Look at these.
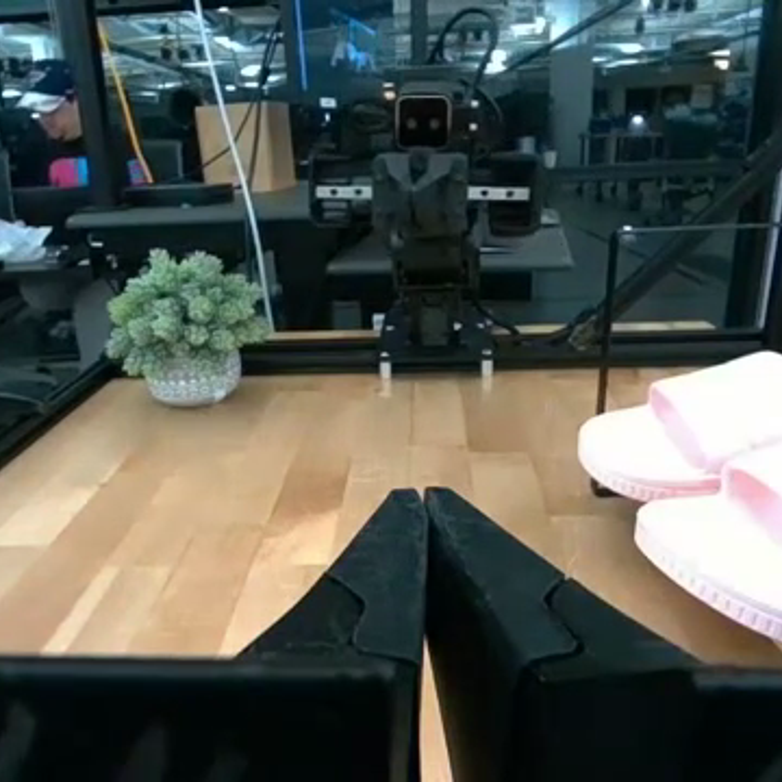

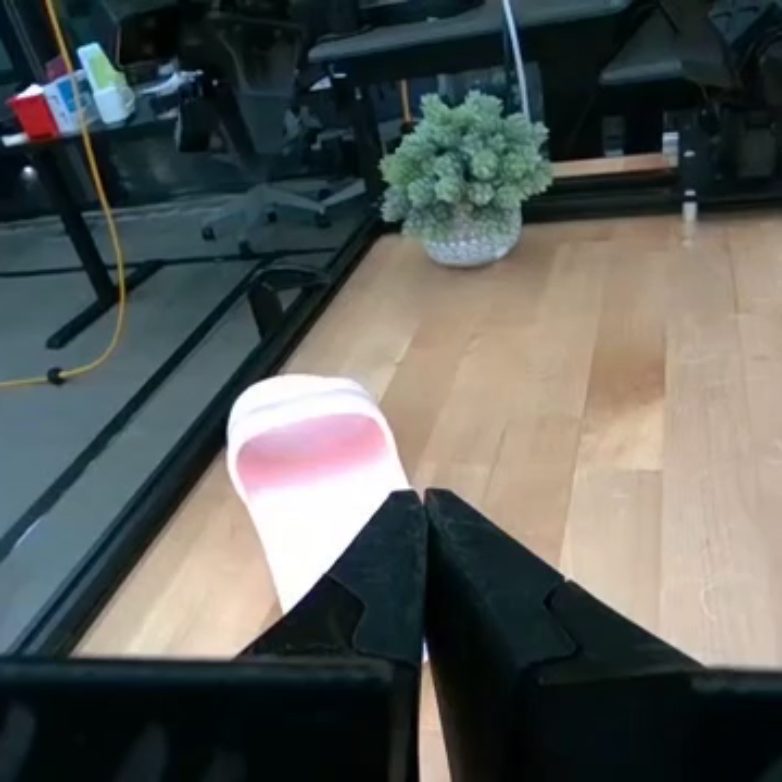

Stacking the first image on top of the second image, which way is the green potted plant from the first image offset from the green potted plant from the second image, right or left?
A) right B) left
B

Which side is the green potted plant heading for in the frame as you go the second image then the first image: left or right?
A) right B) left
B

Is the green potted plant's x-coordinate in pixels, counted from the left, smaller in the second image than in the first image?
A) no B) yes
A

